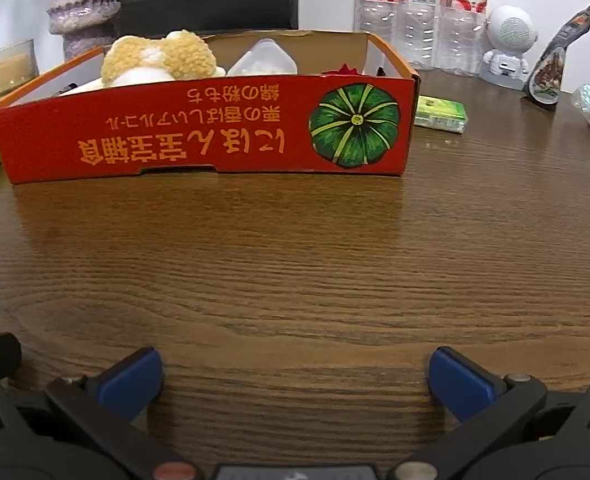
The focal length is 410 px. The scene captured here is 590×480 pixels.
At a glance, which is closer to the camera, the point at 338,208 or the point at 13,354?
the point at 13,354

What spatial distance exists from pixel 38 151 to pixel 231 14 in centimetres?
34.7

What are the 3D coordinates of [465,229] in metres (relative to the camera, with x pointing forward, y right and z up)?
(0.227, 0.100, 0.007)

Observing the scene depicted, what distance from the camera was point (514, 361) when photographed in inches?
5.96

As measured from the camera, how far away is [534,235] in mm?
223

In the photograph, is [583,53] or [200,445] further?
[583,53]

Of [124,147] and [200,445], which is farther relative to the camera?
[124,147]

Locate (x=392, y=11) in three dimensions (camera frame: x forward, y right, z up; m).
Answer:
(0.528, 0.142, 0.338)

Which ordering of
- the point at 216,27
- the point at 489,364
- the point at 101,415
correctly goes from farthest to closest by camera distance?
the point at 216,27 > the point at 489,364 > the point at 101,415

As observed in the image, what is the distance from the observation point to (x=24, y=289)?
187 mm

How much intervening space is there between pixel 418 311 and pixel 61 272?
0.185 m

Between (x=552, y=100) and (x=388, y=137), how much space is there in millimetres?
355

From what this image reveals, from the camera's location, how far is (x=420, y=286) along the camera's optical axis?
0.190 m

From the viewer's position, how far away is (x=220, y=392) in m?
0.145

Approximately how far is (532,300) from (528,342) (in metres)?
0.030

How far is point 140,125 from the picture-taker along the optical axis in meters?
0.256

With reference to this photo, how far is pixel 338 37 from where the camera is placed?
41.7 cm

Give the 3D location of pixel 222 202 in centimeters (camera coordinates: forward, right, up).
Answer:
(25.2, -4.5, 2.3)

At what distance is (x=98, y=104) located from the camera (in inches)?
9.66

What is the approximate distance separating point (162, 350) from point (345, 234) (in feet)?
0.378

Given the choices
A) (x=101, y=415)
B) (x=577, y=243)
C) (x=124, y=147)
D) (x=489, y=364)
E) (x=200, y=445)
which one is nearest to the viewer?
(x=101, y=415)

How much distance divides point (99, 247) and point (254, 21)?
0.415 m

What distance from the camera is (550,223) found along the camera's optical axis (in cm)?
23.5
